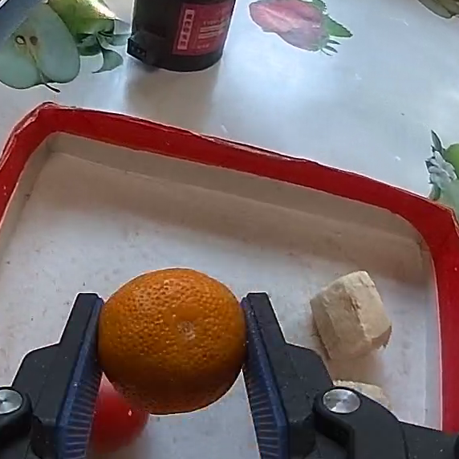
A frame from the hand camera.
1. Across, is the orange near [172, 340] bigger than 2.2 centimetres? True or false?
true
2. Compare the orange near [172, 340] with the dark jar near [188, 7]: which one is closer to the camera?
The orange is in front.
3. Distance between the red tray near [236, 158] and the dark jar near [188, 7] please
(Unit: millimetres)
roughly 88 millimetres
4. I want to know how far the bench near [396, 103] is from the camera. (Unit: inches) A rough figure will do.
Around 11 inches.
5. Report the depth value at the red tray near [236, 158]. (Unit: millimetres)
Somewhere near 213 millimetres.
